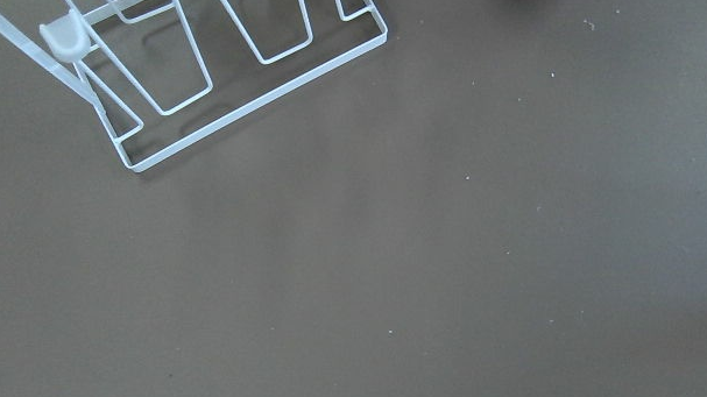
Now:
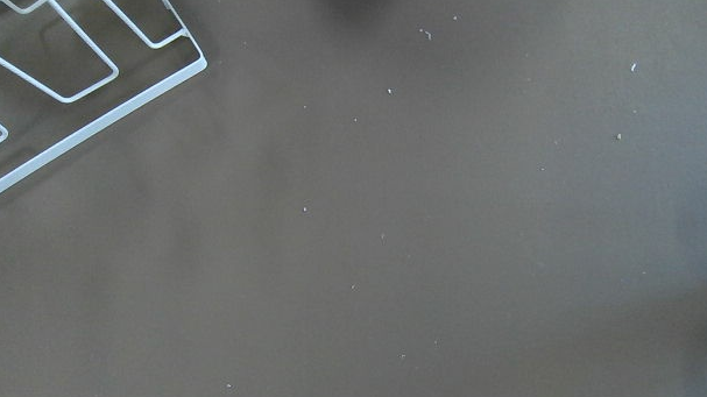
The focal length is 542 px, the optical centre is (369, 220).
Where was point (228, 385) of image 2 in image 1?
[390, 331]
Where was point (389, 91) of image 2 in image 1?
[552, 75]
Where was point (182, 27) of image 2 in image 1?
[369, 3]
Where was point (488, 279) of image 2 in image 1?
[635, 258]
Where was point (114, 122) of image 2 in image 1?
[302, 86]
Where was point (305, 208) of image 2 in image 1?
[468, 177]
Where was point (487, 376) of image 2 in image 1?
[628, 347]
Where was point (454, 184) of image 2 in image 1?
[608, 166]
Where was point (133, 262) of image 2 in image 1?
[312, 212]
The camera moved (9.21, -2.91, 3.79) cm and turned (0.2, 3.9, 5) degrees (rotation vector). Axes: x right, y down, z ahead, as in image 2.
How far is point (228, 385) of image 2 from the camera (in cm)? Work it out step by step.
In image 1: (390, 331)
Lens distortion: small
With the camera's turn undone = (390, 331) rotated by (-0.2, -3.9, -5) degrees = (363, 332)
Shift in x = 363 - 228 = 135 px
Pixels from centre = 363 - 369 = -6 px
Depth = (focal length * move right - pixels from centre * move ahead) / shift = (542 * 9.21 - (-6) * 3.79) / 135 = (4991.82 - (-22.74)) / 135 = 5014.56 / 135 = 37.1 cm
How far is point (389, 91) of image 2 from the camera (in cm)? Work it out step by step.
In image 1: (552, 75)
Lens distortion: small
With the camera's turn undone = (552, 75) rotated by (-0.2, -3.9, -5) degrees = (499, 66)
Shift in x = 499 - 389 = 110 px
Pixels from centre = 499 - 369 = 130 px
Depth = (focal length * move right - pixels from centre * move ahead) / shift = (542 * 9.21 - 130 * 3.79) / 110 = (4991.82 - 492.7) / 110 = 4499.12 / 110 = 40.9 cm
